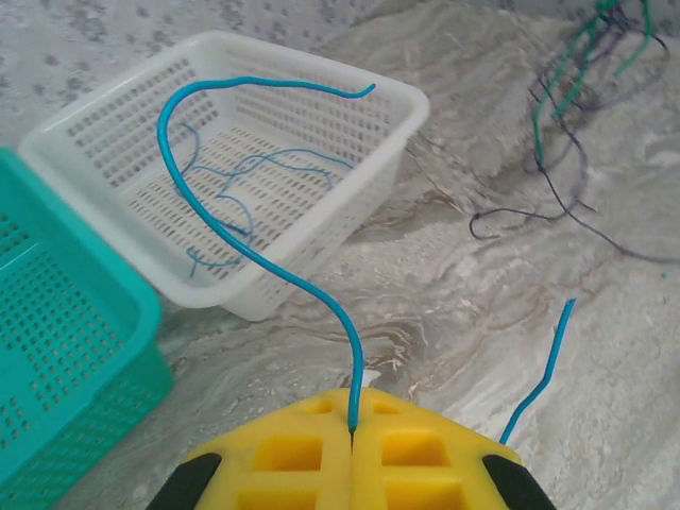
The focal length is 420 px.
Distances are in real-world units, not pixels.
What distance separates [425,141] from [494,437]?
32.0cm

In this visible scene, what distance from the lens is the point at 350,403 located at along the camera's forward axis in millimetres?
81

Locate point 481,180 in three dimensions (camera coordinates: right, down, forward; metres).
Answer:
(0.139, -0.077, 0.424)

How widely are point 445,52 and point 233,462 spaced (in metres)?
0.636

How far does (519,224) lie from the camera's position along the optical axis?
1.253 feet

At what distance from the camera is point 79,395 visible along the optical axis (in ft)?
0.753

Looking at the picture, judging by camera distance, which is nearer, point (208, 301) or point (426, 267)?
point (208, 301)

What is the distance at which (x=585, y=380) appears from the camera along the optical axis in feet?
0.951

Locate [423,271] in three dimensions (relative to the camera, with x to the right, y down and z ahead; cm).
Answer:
(6.9, 1.4, 36.9)

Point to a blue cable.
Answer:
(163, 132)

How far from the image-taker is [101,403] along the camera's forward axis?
26.1cm

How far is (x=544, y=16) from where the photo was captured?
605mm

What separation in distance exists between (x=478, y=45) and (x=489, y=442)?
63.5cm

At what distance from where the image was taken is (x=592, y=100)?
471mm

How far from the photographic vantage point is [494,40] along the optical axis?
0.584 m

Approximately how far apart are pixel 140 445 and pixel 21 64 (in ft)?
1.300

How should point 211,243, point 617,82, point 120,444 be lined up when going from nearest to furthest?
point 120,444
point 211,243
point 617,82

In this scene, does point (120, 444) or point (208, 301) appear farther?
point (120, 444)
